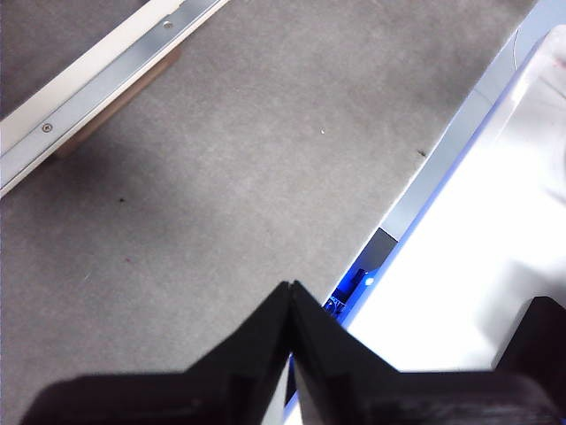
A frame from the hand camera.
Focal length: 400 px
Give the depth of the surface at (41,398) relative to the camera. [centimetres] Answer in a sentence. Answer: The surface at (41,398) sits 5.5 centimetres from the camera.
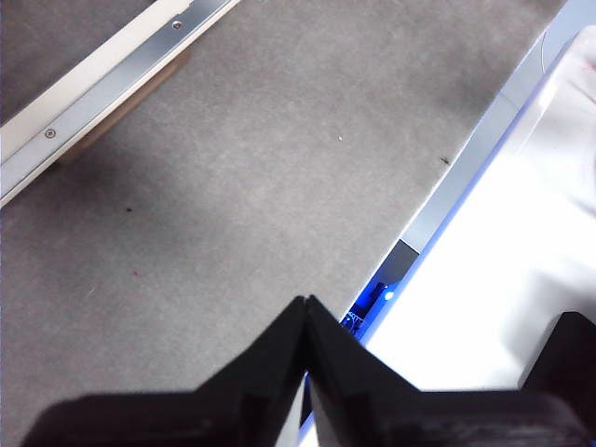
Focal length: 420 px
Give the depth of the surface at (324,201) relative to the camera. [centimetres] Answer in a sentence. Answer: The surface at (324,201) sits 36.1 centimetres from the camera.
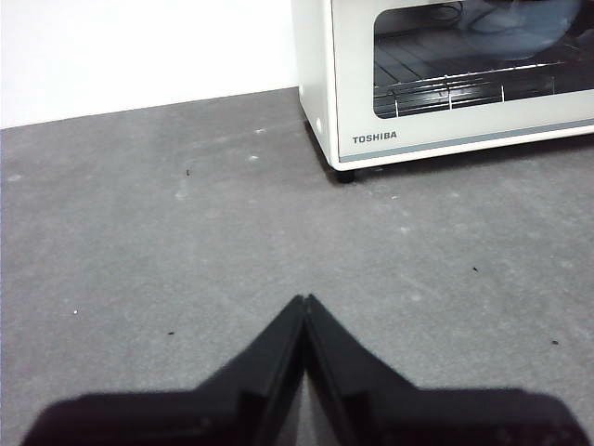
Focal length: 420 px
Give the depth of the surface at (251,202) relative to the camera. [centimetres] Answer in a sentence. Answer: The surface at (251,202) sits 41.3 centimetres from the camera.
